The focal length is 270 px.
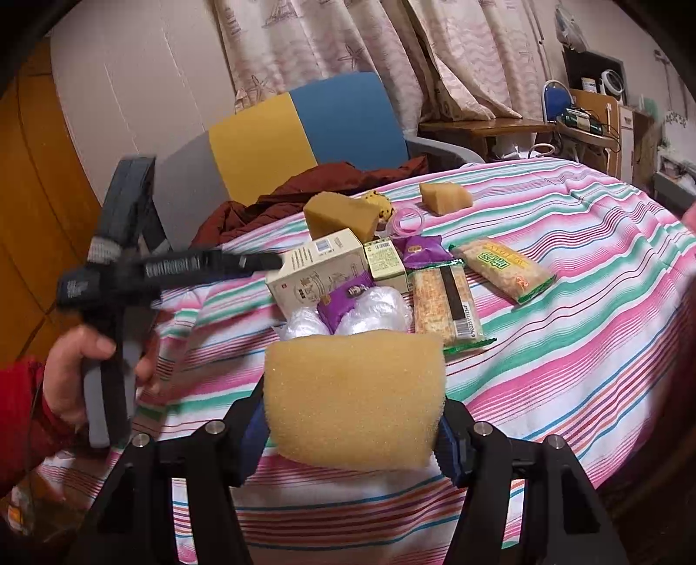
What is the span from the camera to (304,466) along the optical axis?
0.156 metres

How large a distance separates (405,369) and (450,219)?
0.321 meters

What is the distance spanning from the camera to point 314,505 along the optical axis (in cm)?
13.4

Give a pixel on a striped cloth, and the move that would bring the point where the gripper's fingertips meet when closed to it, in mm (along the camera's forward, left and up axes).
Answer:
[566,339], offset (25, -169, 9)

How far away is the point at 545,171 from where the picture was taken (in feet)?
1.304

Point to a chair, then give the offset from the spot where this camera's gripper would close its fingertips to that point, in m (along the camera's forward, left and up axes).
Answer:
[305,135], offset (0.770, 0.162, 0.706)

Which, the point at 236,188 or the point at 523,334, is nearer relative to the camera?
the point at 523,334

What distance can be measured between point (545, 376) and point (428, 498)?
11.2cm

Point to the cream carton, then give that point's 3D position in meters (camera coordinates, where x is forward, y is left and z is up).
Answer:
(322, 272), at (0.240, 0.021, 0.029)

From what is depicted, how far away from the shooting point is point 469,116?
900 mm

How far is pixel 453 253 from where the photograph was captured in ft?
0.867

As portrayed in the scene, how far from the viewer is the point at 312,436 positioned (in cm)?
8.5

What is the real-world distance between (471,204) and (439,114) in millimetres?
1123

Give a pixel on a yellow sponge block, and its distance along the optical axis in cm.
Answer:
(355, 400), 8.6 cm

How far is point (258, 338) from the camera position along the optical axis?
270 millimetres

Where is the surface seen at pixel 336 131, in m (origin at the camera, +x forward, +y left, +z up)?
(0.905, 0.039, 0.688)

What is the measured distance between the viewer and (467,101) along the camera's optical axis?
0.836 m

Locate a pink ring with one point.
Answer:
[407, 222]

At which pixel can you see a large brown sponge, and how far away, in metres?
(339, 215), 0.305 metres

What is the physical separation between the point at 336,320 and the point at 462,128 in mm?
1018

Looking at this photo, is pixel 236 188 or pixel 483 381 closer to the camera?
pixel 483 381

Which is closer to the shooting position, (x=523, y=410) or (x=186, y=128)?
(x=523, y=410)

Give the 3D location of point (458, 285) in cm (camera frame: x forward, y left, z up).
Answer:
(21.6, -9.6, 1.6)
